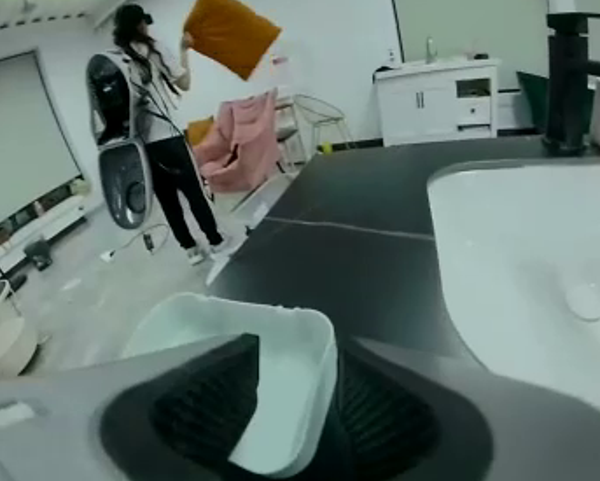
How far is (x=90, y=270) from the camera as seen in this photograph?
196.2cm

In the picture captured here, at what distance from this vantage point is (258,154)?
1868 mm

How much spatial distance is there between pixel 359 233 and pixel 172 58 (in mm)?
1473

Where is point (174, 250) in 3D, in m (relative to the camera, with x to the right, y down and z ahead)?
(-0.952, 0.093, 1.894)

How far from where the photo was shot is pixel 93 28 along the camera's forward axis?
2.716 m

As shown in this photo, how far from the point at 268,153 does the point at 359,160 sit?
67.56 inches

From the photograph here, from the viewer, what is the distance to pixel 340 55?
2.264 metres

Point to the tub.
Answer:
[212,329]

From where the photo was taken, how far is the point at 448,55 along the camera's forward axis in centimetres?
200.8

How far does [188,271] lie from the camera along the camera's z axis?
1630 mm

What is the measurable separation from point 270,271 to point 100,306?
73.94 inches

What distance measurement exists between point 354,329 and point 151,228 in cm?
263.4

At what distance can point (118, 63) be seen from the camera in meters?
0.881

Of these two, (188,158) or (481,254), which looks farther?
(188,158)

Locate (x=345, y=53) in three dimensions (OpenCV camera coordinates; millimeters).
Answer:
(464, -1873, 2242)

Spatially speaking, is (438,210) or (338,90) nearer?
(438,210)

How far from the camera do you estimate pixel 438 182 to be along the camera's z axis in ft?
0.969
